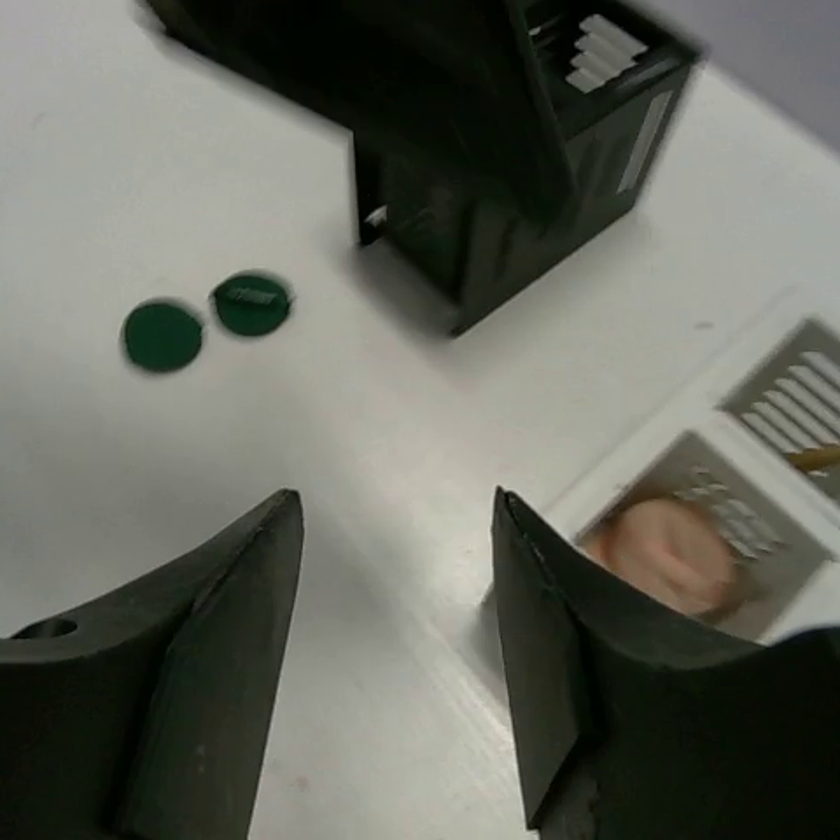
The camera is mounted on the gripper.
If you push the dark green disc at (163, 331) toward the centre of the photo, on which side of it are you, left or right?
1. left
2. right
1. left

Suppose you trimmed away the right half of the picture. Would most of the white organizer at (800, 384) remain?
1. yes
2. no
2. no

